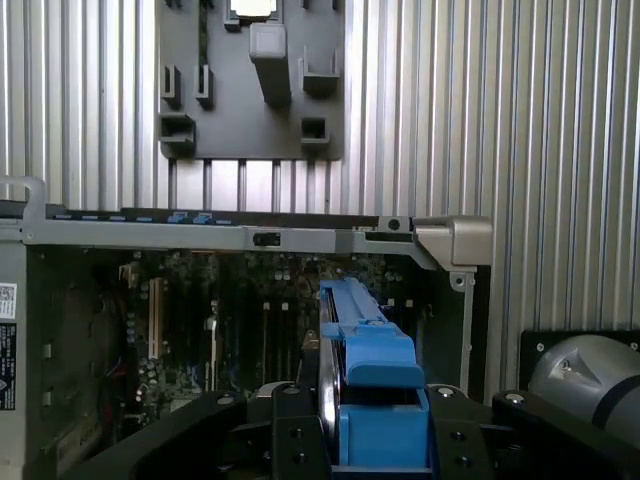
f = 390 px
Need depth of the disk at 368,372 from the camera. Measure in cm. 9.8 cm from the camera.
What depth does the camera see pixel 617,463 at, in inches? About 3.0 in.
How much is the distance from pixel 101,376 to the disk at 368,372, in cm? That's roughly 39.2 cm.
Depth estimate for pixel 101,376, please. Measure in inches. About 15.5 in.
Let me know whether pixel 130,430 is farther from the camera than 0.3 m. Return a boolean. True
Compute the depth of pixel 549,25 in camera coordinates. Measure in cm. Pixel 549,25 sits about 46.9 cm away.
